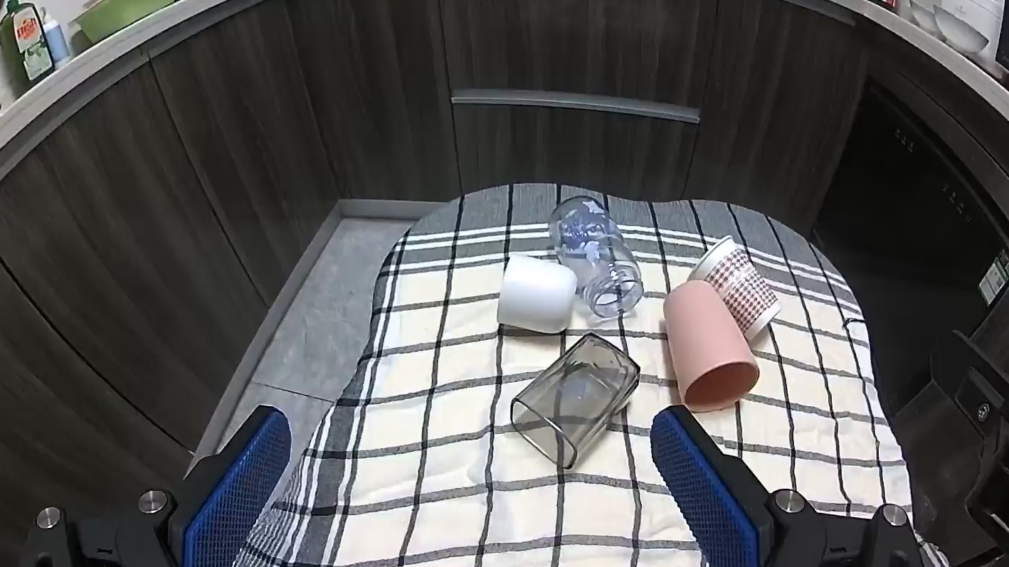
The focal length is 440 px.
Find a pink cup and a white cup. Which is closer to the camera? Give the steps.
Pink cup: at (714, 366), depth ≈ 31.3 cm
White cup: at (536, 294), depth ≈ 38.6 cm
Comparison: 31.3 < 38.6
Closer to the camera: pink cup
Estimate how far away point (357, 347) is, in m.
1.037
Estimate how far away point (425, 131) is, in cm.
107.7
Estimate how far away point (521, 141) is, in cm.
104.0
